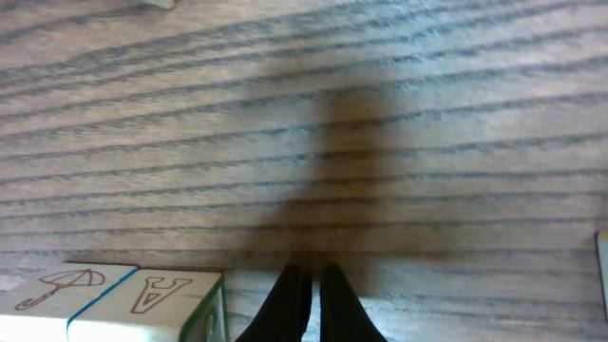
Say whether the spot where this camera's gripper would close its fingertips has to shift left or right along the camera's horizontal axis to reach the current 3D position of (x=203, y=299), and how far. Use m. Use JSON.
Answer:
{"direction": "left", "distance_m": 0.028}

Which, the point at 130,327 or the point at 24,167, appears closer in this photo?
the point at 130,327

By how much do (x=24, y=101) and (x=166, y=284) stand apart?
76mm

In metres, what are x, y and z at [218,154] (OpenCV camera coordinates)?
(-0.026, -0.005, 0.095)

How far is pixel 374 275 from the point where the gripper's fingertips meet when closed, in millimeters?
23

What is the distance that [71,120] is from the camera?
0.325 feet

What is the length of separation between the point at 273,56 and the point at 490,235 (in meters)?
0.081

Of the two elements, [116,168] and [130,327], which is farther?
[116,168]

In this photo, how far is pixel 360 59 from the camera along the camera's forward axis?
0.084m

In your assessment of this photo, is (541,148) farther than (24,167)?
No

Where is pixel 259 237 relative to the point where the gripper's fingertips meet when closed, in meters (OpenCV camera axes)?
(-0.013, -0.013, 0.003)

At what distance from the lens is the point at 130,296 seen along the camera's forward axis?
0.088 m

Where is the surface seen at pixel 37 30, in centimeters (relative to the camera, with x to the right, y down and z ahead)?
(-8.3, -4.4, 9.5)

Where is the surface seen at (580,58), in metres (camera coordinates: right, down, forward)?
(0.070, -0.029, 0.077)

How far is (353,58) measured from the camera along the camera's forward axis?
0.084 m

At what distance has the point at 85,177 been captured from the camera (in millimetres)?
102

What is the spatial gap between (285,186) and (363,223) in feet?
0.085

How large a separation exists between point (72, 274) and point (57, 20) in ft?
0.264

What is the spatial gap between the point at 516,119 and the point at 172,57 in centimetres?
9.8

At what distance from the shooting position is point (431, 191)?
8.8cm

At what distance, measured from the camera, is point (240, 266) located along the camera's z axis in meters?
0.101

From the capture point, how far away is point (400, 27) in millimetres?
82

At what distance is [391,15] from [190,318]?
96 millimetres

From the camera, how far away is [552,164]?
0.272ft
